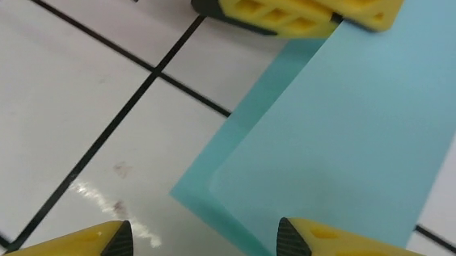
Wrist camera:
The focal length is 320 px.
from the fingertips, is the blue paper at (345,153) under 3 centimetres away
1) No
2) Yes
1)
